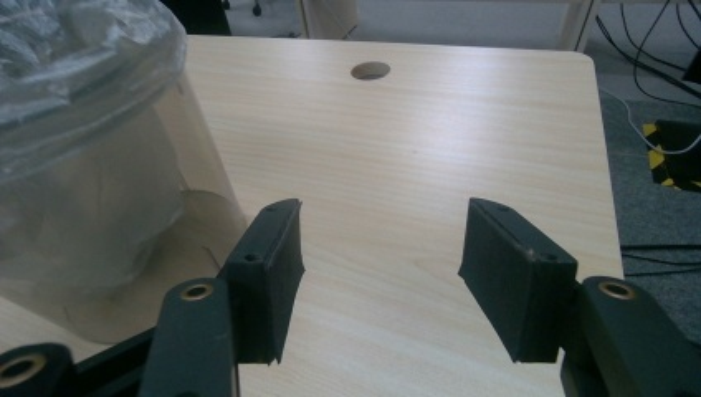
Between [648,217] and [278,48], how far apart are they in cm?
116.5

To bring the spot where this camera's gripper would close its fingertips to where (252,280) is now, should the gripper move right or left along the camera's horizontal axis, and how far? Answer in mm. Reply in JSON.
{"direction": "left", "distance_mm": 28}

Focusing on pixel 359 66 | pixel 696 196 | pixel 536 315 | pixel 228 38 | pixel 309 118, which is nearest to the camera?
pixel 536 315

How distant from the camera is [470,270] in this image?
0.101 m

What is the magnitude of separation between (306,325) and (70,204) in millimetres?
143

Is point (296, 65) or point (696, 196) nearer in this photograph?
point (296, 65)

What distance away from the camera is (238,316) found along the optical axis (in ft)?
0.238

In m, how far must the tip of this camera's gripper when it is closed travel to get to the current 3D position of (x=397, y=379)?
0.131

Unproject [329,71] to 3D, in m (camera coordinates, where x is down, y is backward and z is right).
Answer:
(-0.165, -0.467, -0.026)

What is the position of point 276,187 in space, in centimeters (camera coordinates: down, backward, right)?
(-1.0, -32.2, -6.5)

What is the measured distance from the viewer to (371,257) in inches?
10.21

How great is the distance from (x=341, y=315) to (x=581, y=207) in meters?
0.195

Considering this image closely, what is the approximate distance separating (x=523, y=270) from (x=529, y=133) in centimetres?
30.5

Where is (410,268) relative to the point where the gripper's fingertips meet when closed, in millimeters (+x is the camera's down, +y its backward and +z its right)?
(42, -137, 33)

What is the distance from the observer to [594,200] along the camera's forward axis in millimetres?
271

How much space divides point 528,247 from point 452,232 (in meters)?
0.196

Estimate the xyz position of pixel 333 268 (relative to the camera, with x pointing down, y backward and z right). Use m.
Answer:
(0.050, -0.256, -0.012)

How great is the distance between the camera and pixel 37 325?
251 mm

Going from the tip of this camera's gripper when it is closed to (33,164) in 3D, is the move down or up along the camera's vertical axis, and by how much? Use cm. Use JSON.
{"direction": "up", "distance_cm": 1.9}

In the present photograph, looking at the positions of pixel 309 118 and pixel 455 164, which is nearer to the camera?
pixel 455 164

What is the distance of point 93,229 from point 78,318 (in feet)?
0.246

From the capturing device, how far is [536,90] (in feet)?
1.262

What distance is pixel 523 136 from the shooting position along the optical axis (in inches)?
13.13

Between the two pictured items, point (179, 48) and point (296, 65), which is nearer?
point (179, 48)

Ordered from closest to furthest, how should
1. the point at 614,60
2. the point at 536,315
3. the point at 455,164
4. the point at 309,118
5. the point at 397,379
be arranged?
the point at 536,315 < the point at 397,379 < the point at 455,164 < the point at 309,118 < the point at 614,60

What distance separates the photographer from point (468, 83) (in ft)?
1.343

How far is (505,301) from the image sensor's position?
8.1cm
